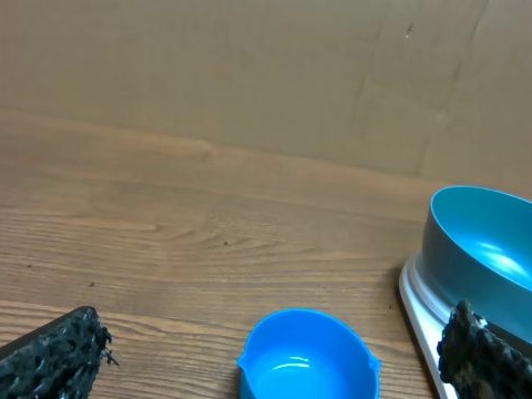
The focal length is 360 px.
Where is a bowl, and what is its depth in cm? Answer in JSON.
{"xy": [307, 359], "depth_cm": 26.7}
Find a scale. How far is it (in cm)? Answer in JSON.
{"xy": [428, 309], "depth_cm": 31.9}
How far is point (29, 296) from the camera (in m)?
0.28
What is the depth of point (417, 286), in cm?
33.2
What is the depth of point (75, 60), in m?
0.53
